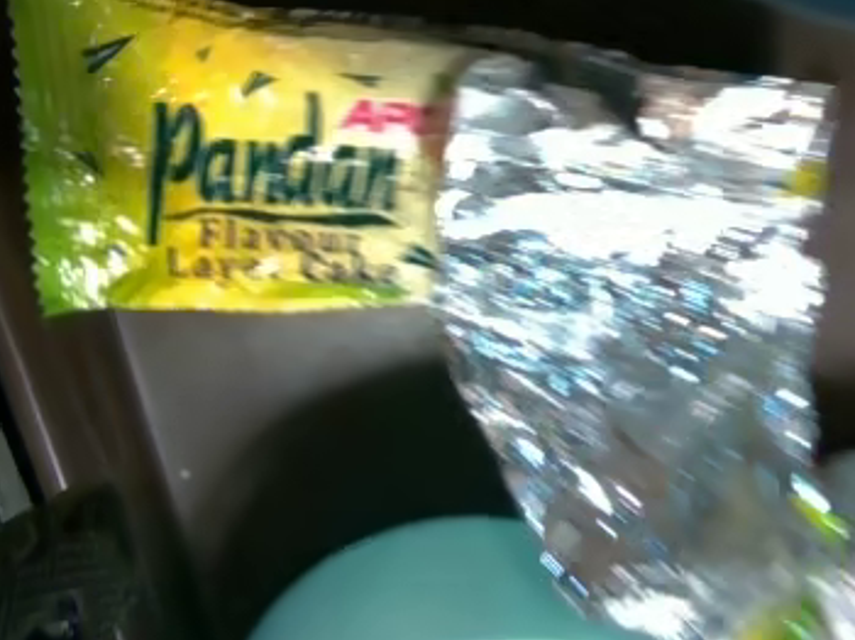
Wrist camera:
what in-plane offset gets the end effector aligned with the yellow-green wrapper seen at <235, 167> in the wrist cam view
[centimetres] Left by 4.0 centimeters, up by 2.7 centimeters.
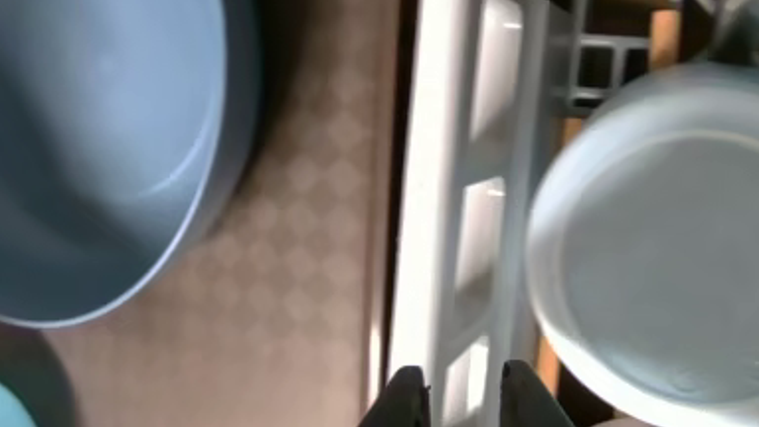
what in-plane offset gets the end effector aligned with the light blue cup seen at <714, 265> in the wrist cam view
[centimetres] Right by 4.1 centimeters, up by 1.9 centimeters.
